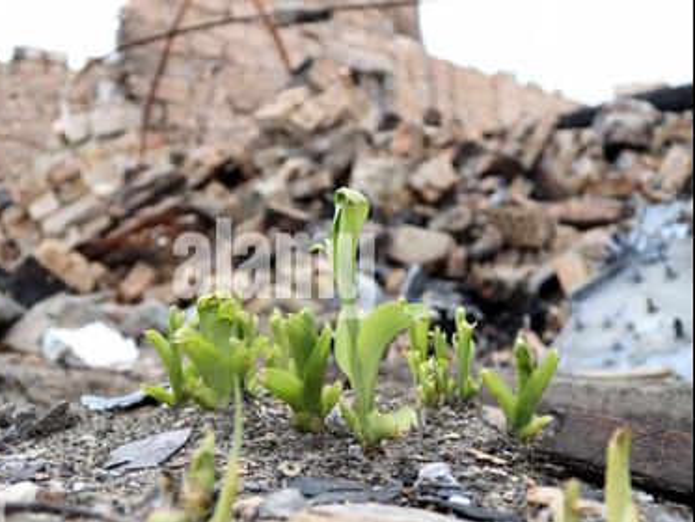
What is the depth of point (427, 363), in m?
1.055
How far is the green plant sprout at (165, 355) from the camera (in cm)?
106.1
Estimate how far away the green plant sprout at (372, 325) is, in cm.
93.8
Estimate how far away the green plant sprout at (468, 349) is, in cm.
103.6
